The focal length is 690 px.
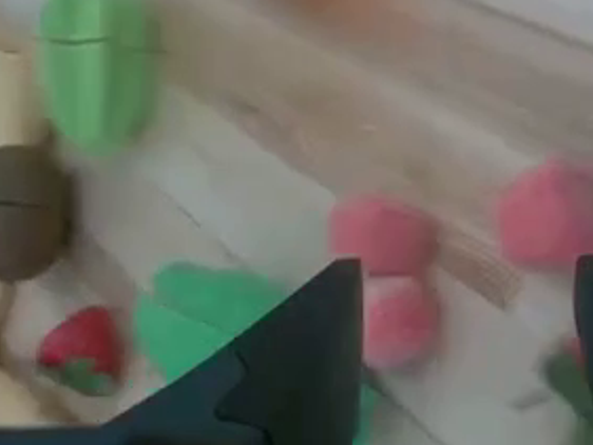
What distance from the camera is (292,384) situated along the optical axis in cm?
6.8

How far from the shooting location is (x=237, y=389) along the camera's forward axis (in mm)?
68

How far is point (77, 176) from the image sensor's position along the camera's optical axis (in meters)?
0.370

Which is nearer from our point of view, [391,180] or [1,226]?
[391,180]

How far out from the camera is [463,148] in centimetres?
20.6

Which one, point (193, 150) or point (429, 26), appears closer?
point (429, 26)

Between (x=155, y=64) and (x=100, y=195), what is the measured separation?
2.79 inches

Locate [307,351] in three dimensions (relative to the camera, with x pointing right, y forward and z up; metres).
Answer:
(0.001, 0.075, -0.014)

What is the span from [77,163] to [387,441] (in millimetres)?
228

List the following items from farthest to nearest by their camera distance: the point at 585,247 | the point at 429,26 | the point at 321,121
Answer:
the point at 321,121 → the point at 429,26 → the point at 585,247

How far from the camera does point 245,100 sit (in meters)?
0.280

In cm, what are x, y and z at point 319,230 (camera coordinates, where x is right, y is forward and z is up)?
(0.9, 24.7, -0.3)

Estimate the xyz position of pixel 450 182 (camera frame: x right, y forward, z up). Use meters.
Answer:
(0.048, 0.208, 0.012)

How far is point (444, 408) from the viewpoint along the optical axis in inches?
8.11

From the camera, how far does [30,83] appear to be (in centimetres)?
37.8

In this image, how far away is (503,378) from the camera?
0.192 m

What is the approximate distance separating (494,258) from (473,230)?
0.036 ft

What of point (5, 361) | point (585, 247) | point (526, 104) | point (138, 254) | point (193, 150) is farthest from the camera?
point (5, 361)

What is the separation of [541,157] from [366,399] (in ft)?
0.315

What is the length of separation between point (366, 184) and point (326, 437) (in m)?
0.157

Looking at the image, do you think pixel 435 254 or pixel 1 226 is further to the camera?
pixel 1 226

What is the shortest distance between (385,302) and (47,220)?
206 millimetres

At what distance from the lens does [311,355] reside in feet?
0.245
